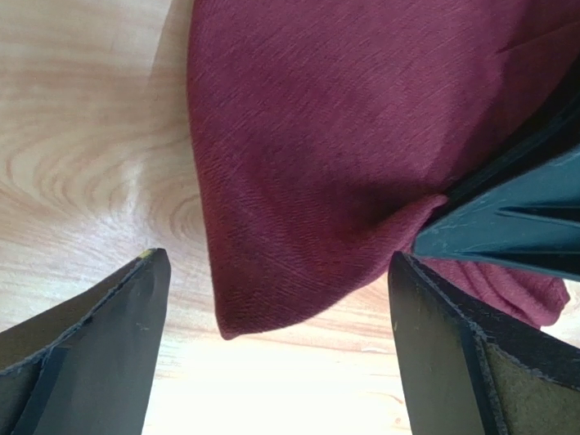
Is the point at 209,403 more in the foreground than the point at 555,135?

No.

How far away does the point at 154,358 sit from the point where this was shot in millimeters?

About 129 millimeters.

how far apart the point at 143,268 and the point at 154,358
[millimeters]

About 23 millimeters.

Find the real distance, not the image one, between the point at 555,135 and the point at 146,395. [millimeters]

About 162 millimeters.

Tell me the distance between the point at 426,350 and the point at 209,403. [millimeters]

About 137 millimeters.

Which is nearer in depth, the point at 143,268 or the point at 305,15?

The point at 143,268.

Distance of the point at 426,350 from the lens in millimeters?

About 111 millimeters.

